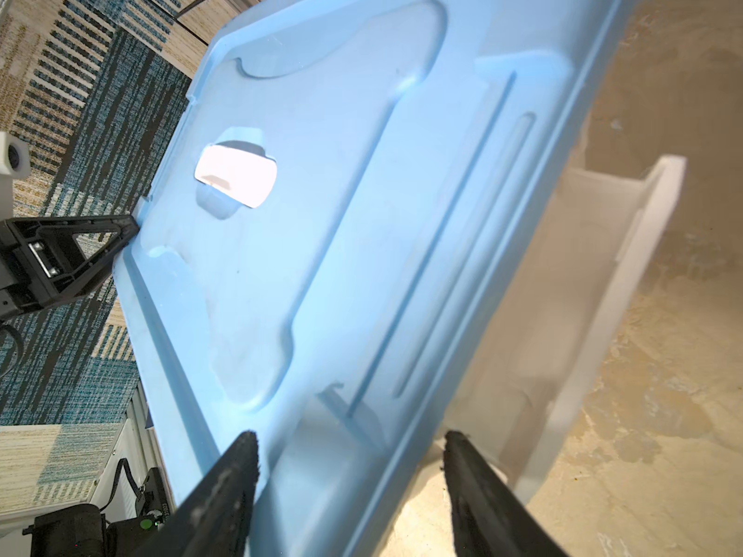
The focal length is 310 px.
The TCP must translate sideways to align with the blue lid, by 1.4 centimeters to the left.
Seen from the wrist camera, the blue lid sits off the gripper axis vertically, at 2.7 centimeters up.
The blue lid lies ahead of the gripper tips, along the gripper axis, by 3.3 centimeters.
